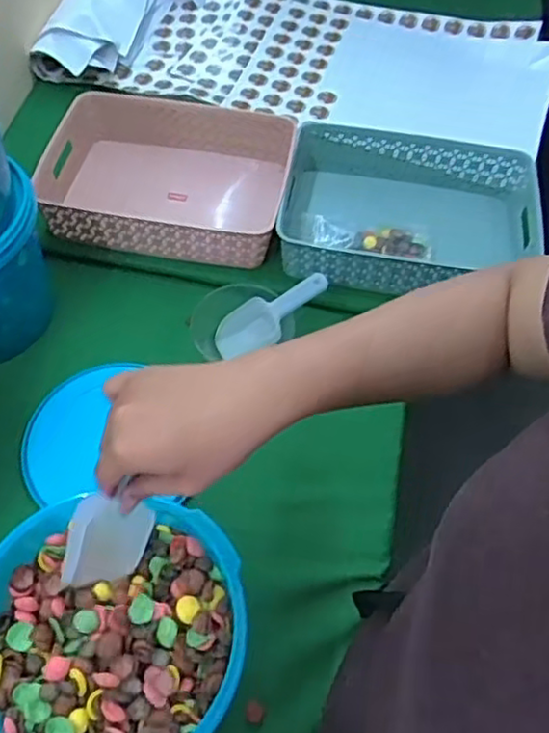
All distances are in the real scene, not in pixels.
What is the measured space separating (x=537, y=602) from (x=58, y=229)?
0.74 meters

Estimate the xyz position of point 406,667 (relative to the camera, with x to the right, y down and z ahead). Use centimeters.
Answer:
(7.4, 16.9, 39.6)

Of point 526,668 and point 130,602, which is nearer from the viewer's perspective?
point 526,668

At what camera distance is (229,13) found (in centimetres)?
117.3

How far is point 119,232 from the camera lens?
0.85 metres

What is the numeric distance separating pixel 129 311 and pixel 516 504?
62.4 cm

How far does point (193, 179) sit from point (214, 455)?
67.9 centimetres

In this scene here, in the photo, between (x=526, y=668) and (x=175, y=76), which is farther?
(x=175, y=76)

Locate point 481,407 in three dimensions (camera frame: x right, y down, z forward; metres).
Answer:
(0.178, 0.035, 0.605)

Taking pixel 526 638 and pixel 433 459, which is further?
pixel 433 459

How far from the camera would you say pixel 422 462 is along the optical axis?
0.74m

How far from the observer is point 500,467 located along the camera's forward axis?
1.221 ft

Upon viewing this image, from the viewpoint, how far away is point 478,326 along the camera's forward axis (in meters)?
0.47

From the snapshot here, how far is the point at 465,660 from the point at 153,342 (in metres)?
0.60

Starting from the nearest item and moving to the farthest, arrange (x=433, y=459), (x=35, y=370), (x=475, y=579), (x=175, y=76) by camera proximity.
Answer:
(x=475, y=579), (x=433, y=459), (x=35, y=370), (x=175, y=76)

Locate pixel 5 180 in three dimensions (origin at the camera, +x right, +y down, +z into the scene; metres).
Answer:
(-0.276, -0.190, 0.682)

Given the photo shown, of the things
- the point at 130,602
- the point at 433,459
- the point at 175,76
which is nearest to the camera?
the point at 130,602

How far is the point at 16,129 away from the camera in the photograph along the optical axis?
103.2 centimetres

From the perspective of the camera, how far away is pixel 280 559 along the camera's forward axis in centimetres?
70.9

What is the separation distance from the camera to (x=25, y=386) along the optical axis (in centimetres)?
81.8

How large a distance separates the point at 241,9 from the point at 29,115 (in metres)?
0.42

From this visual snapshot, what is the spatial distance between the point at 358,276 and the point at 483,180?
277mm

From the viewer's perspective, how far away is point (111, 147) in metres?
0.97
